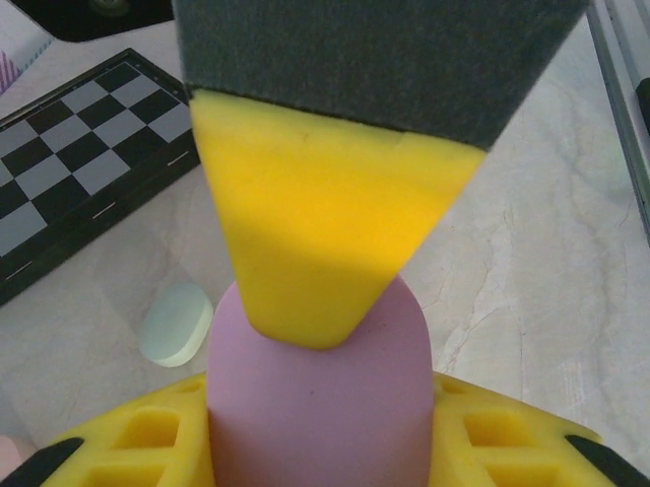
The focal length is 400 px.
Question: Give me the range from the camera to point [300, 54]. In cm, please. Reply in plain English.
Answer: Maybe 3.9 cm.

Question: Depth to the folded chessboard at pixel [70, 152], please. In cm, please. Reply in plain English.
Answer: Estimated at 36.7 cm.

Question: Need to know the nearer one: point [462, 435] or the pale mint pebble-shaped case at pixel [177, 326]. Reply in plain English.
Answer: point [462, 435]

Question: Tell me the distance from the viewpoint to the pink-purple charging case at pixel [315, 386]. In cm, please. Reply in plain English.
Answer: Somewhere near 6.8 cm.

